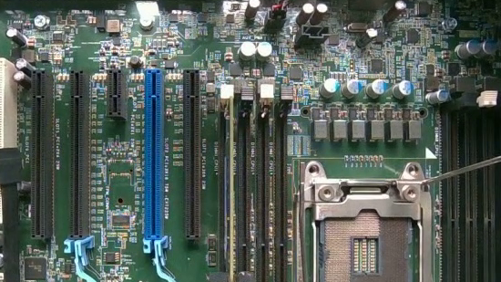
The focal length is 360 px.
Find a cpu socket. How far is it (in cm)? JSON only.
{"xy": [368, 229], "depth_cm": 19.9}
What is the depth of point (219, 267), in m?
0.202
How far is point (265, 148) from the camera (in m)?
0.201
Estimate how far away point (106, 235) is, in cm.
20.1
